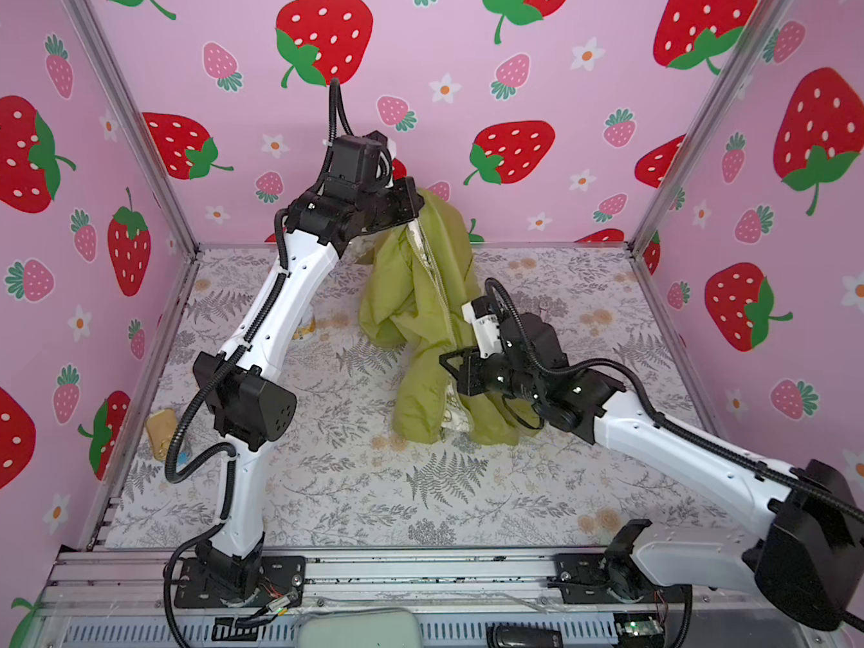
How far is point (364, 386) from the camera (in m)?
0.989
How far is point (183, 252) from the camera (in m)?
1.249
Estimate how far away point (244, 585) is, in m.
0.665
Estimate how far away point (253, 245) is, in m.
1.256
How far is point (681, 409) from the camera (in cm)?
95.3
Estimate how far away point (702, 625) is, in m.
0.715
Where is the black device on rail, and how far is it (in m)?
(498, 636), 0.712 m
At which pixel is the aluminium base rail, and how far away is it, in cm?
(583, 581), 75.1 cm
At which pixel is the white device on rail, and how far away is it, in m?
(338, 628), 0.685 m
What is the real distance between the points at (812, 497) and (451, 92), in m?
0.842
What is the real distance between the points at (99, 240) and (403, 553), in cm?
79.1
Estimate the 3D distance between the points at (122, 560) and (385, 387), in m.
0.544
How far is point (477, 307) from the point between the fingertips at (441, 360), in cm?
12.8
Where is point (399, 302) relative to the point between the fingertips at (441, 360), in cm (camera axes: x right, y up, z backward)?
-6.9, 9.6, -8.5
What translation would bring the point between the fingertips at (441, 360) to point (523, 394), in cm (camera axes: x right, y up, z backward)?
9.9, -2.6, 14.7
